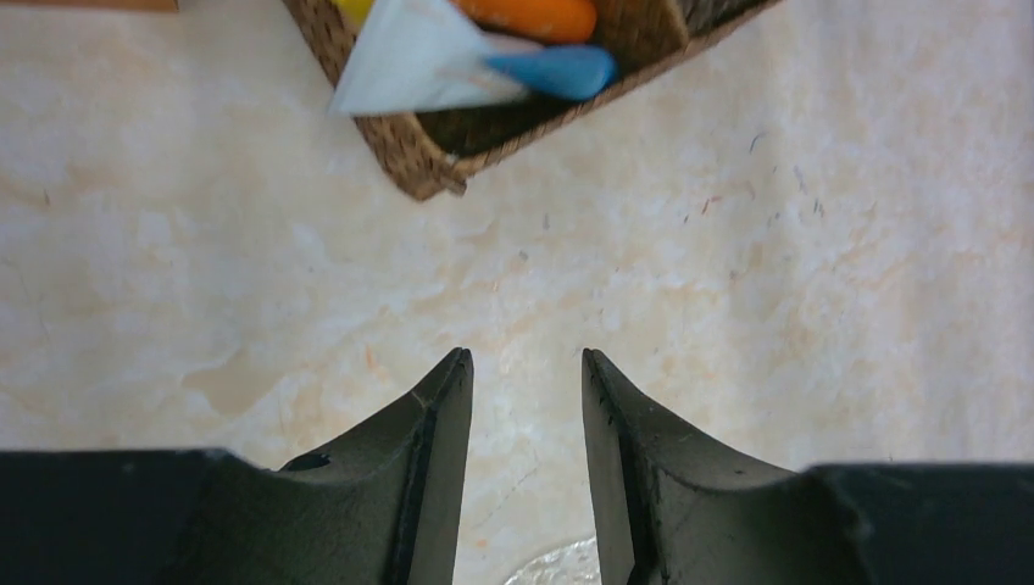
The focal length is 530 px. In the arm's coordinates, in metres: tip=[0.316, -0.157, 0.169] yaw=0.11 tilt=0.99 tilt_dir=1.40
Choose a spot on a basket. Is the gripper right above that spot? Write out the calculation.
Basket: at (432, 146)
Spot straight below the gripper: (417, 343)
Error right in the picture ≈ -0.012 m (measured in the arm's xy plane; from this camera angle, the point appears right of the landing spot)
Error up in the picture ≈ 0.084 m
Picture right, in the arm's axes = (cos(yaw), sin(yaw)) = (cos(0.11), sin(0.11)) = (0.994, 0.110)
Picture up, in the arm's axes = (-sin(yaw), cos(yaw)) = (-0.110, 0.994)
Move = error right × picture right + error up × picture up = -0.012 × (0.994, 0.110) + 0.084 × (-0.110, 0.994) = (-0.021, 0.082) m
Goal = tip + move = (0.316, -0.157) + (-0.021, 0.082) = (0.295, -0.075) m
Length of the move = √((-0.021)² + 0.082²) = 0.085 m
Lined up (within 0.02 m)? 0.085 ≥ 0.02, so no
